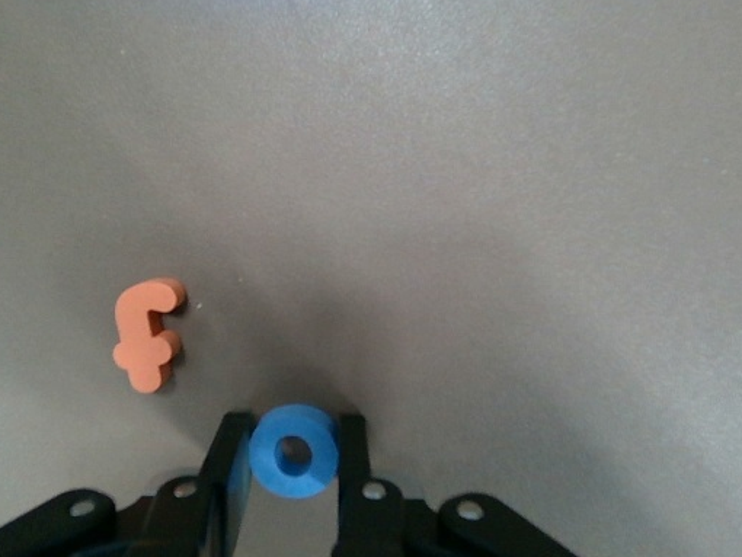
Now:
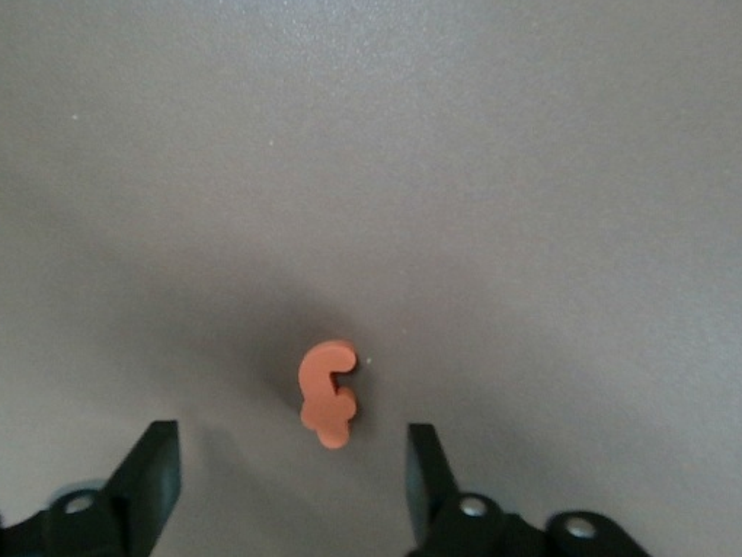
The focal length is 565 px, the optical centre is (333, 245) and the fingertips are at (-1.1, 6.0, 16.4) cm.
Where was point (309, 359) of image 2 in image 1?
[128, 294]
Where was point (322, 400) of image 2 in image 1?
[137, 339]
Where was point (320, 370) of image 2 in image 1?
[140, 307]
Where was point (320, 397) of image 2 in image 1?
[136, 336]
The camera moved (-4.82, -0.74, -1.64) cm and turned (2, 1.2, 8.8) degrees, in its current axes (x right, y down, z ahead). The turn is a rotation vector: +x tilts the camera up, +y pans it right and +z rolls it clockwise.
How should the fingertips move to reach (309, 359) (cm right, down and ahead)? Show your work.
Match in image 1: (128, 294)
Lens distortion: small
With the camera's turn undone = (128, 294) rotated by (-2, -1.2, -8.8) degrees = (125, 346)
Parallax in x = 125 - 309 = -184 px
Pixels from centre = 125 - 333 = -208 px
Depth = (focal length × move right - pixels from centre × move ahead) / parallax = (565 × (-4.82) - (-208) × (-1.64)) / (-184) = (-2723.3 - 341.12) / (-184) = -3064.42 / (-184) = 16.7 cm
Right of the camera = (x - centre x) × depth / focal length = (309 - 333) × 16.7 / 565 = -0.7 cm
Down from the camera = (y - centre y) × depth / focal length = (359 - 245) × 16.7 / 565 = 3.4 cm
From the fingertips = (right, down, depth) - fingertips = (-0.7, 3.4, 16.7) - (-1.1, 6.0, 16.4) = (0.4, -2.6, 0.3) cm
Between the fingers? no
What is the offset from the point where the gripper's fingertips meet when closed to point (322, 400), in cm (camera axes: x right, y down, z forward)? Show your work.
Match in image 1: (137, 339)
Lens distortion: small
With the camera's turn undone = (137, 339) rotated by (-2, -1.2, -8.8) degrees = (141, 390)
Parallax in x = 141 - 322 = -181 px
Pixels from centre = 141 - 333 = -192 px
Depth = (focal length × move right - pixels from centre × move ahead) / parallax = (565 × (-4.82) - (-192) × (-1.64)) / (-181) = (-2723.3 - 314.88) / (-181) = -3038.18 / (-181) = 16.8 cm
Right of the camera = (x - centre x) × depth / focal length = (322 - 333) × 16.8 / 565 = -0.3 cm
Down from the camera = (y - centre y) × depth / focal length = (400 - 245) × 16.8 / 565 = 4.6 cm
From the fingertips = (right, down, depth) - fingertips = (-0.3, 4.6, 16.8) - (-1.1, 6.0, 16.4) = (0.8, -1.4, 0.4) cm
Between the fingers? maybe
